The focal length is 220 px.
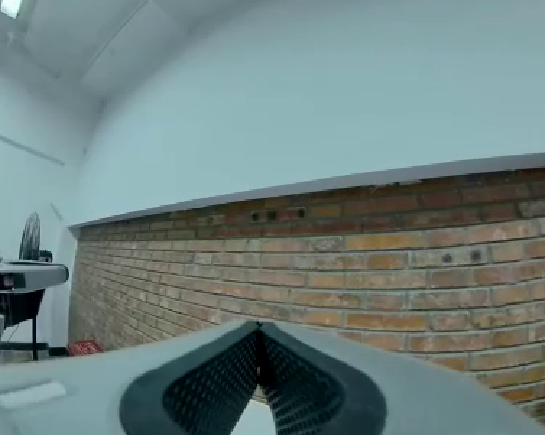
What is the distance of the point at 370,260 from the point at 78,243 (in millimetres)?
2733

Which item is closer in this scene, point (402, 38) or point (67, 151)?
point (402, 38)

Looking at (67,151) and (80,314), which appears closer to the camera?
(80,314)

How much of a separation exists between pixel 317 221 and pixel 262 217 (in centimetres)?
22.1

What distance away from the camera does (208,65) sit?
111.3 centimetres

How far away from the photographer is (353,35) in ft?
2.254

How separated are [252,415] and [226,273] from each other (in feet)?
1.681

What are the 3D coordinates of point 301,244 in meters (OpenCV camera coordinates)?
(0.099, 0.094, 0.741)

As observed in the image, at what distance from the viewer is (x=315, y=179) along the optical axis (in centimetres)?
62.9

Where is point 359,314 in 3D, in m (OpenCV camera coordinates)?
(0.258, 0.286, 0.596)

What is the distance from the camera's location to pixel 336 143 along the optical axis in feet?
2.040

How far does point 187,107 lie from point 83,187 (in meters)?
1.686

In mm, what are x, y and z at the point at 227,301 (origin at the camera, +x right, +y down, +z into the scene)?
(-175, 332, 821)

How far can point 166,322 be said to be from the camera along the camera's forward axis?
3.127 feet

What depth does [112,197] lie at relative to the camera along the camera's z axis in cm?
131.2

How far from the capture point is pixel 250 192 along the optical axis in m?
0.751

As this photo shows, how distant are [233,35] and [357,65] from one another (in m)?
0.899

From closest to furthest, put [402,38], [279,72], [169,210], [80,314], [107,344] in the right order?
[402,38] → [279,72] → [169,210] → [107,344] → [80,314]

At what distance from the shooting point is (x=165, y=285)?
1.021 m

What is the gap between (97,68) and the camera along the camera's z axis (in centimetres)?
177.3

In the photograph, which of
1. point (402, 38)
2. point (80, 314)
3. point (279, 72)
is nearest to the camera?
point (402, 38)

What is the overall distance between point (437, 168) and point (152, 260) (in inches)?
52.16
